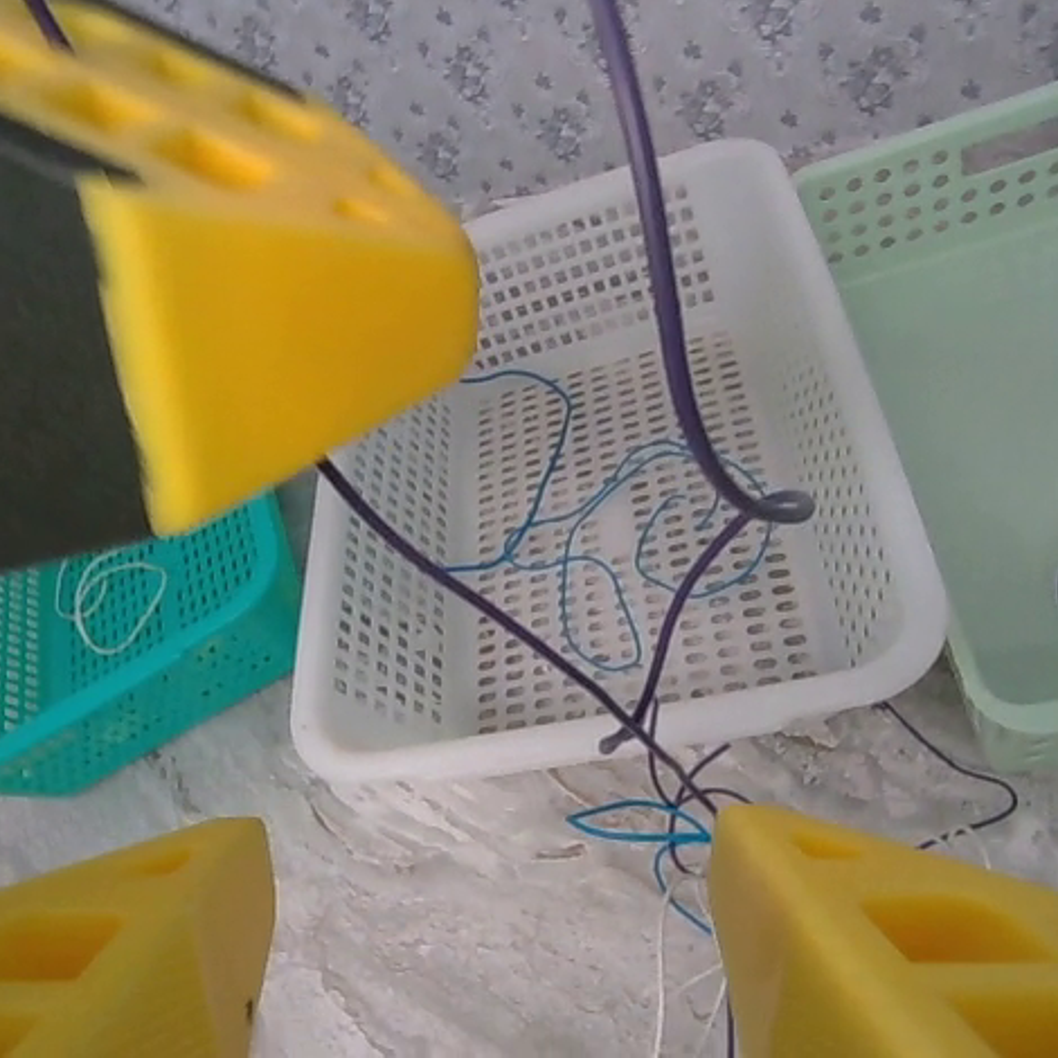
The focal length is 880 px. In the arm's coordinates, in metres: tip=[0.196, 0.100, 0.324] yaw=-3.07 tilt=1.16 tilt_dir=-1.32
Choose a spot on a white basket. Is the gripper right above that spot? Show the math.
White basket: at (413, 755)
Going straight down, the gripper lands: below the picture
Gap right in the picture: about -0.115 m
Gap up in the picture: about 0.117 m
Picture right, in the arm's axes = (cos(yaw), sin(yaw)) = (cos(-3.07), sin(-3.07)) = (-0.997, -0.072)
Picture up, in the arm's axes = (-sin(yaw), cos(yaw)) = (0.072, -0.997)
Move = gap right * picture right + gap up * picture up = -0.115 * (-0.997, -0.072) + 0.117 * (0.072, -0.997) = (0.123, -0.108) m
Target = tip + move = (0.196, 0.100) + (0.123, -0.108) = (0.319, -0.008) m
Distance to move = sqrt(0.123^2 + (-0.108)^2) = 0.164 m
Lined up (within 0.02 m)? 0.164 >= 0.02, so no
